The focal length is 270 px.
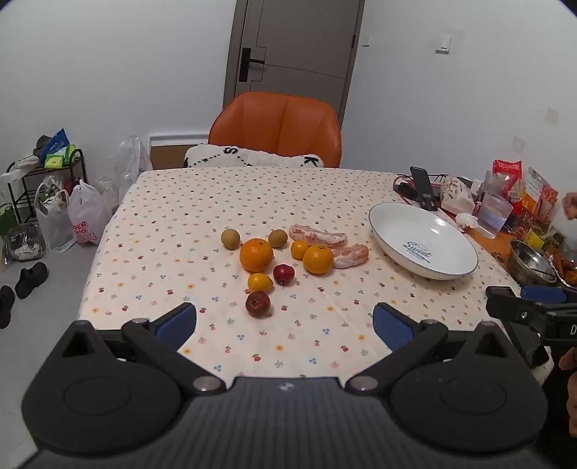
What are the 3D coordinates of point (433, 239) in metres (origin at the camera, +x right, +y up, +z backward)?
(0.278, 0.003, -0.455)

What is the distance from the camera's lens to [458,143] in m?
0.983

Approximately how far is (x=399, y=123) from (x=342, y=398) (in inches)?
62.89

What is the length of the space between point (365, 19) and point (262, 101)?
133.6cm

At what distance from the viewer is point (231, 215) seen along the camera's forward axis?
0.438 meters

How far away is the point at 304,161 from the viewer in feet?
2.868

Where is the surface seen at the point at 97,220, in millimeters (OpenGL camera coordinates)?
(-1075, 116, -1247)

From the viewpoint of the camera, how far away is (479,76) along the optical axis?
76.8cm

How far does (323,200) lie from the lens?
0.538 meters

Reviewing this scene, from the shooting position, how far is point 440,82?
991mm

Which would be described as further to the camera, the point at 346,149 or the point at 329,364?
the point at 346,149

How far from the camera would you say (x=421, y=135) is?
119.5cm

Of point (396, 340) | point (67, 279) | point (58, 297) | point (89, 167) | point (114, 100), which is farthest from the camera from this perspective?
point (89, 167)

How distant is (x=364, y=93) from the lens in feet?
5.201

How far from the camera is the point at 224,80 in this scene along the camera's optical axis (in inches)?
59.12

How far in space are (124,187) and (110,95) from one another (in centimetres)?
65.2

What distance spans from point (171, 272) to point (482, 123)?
4.035 feet

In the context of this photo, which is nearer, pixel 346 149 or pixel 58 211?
pixel 58 211

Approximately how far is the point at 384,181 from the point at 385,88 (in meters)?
1.092

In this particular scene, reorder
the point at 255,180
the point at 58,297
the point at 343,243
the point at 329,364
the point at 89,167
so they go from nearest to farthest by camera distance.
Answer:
the point at 329,364 → the point at 343,243 → the point at 255,180 → the point at 58,297 → the point at 89,167

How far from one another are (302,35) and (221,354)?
1922 millimetres

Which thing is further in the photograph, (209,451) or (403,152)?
(403,152)

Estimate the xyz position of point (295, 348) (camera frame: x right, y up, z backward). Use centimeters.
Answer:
(0.9, -10.6, -25.1)
